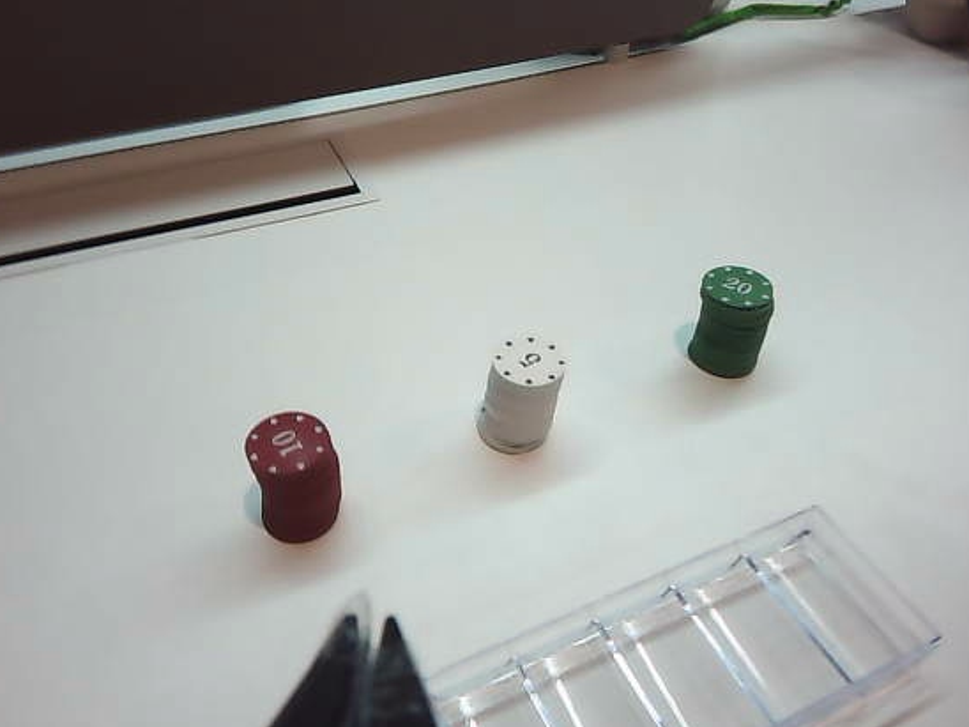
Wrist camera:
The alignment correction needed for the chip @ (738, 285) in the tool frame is 17 centimeters right and 12 centimeters down.
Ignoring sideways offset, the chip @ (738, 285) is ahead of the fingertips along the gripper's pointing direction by 35 centimeters.
